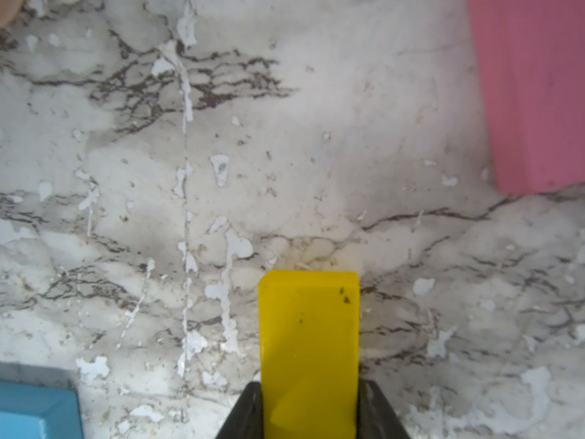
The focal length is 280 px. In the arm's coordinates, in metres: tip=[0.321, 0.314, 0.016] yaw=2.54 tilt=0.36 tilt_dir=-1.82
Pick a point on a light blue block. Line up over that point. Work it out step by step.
Light blue block: at (3, 428)
Where the gripper would land: (305, 400)
Error right in the picture ≈ -0.116 m
Error up in the picture ≈ -0.019 m
Picture right, in the arm's axes = (cos(yaw), sin(yaw)) = (cos(2.54), sin(2.54)) = (-0.824, 0.566)
Picture up, in the arm's axes = (-sin(yaw), cos(yaw)) = (-0.566, -0.824)
Move = error right × picture right + error up × picture up = -0.116 × (-0.824, 0.566) + (-0.019) × (-0.566, -0.824) = (0.106, -0.050) m
Target = tip + move = (0.321, 0.314) + (0.106, -0.050) = (0.427, 0.264) m
Length of the move = √(0.106² + (-0.050)²) = 0.117 m
Lined up already (within 0.02 m)? 0.117 ≥ 0.02, so no
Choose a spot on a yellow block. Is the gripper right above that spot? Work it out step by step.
Yellow block: at (308, 303)
Where the gripper would land: (305, 400)
Error right in the picture ≈ 0.003 m
Error up in the picture ≈ 0.036 m
Picture right, in the arm's axes = (cos(yaw), sin(yaw)) = (cos(2.54), sin(2.54)) = (-0.824, 0.566)
Picture up, in the arm's axes = (-sin(yaw), cos(yaw)) = (-0.566, -0.824)
Move = error right × picture right + error up × picture up = 0.003 × (-0.824, 0.566) + 0.036 × (-0.566, -0.824) = (-0.023, -0.028) m
Target = tip + move = (0.321, 0.314) + (-0.023, -0.028) = (0.298, 0.286) m
Length of the move = √((-0.023)² + (-0.028)²) = 0.036 m
Lined up (within 0.02 m)? 0.036 ≥ 0.02, so no
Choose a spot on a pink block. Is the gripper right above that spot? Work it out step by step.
Pink block: at (561, 47)
Where the gripper would land: (305, 400)
Error right in the picture ≈ 0.061 m
Error up in the picture ≈ 0.095 m
Picture right, in the arm's axes = (cos(yaw), sin(yaw)) = (cos(2.54), sin(2.54)) = (-0.824, 0.566)
Picture up, in the arm's axes = (-sin(yaw), cos(yaw)) = (-0.566, -0.824)
Move = error right × picture right + error up × picture up = 0.061 × (-0.824, 0.566) + 0.095 × (-0.566, -0.824) = (-0.104, -0.044) m
Target = tip + move = (0.321, 0.314) + (-0.104, -0.044) = (0.217, 0.270) m
Length of the move = √((-0.104)² + (-0.044)²) = 0.113 m
Lined up (within 0.02 m)? 0.113 ≥ 0.02, so no
